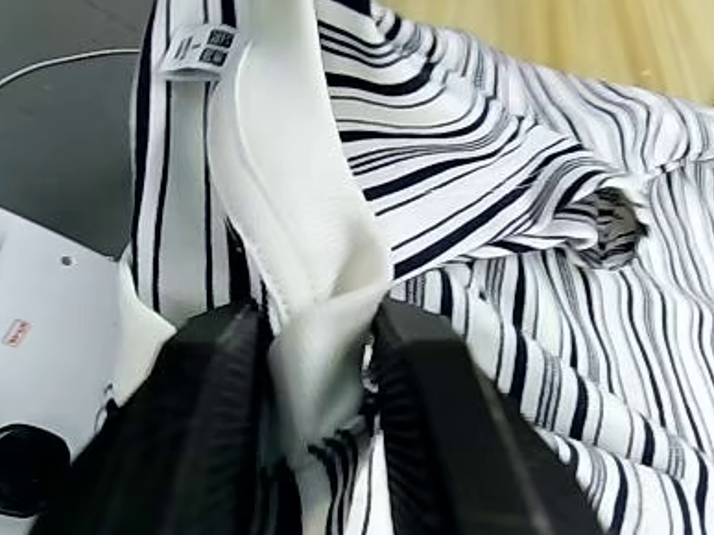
- Need depth of the small label at (203, 48) from the camera. A rough figure will do.
- roughly 5 inches
- Identify the one closer to the camera: pixel (679, 74) or pixel (521, 329).
- pixel (521, 329)
- What is the distance between pixel (679, 74) and the small label at (203, 48), measured point to point? A rough figure will do.
- roughly 13 inches
- How much farther than pixel (318, 107) is pixel (532, 266) from the camera? A rough figure will do.
- roughly 4 inches
- distance from camera to pixel (371, 283)? A rough figure will do.
- roughly 4 inches
- What is the distance between the camera and pixel (181, 124)? A rough figure will do.
- roughly 4 inches
- depth of pixel (602, 469)
A rough figure will do.
- roughly 6 inches
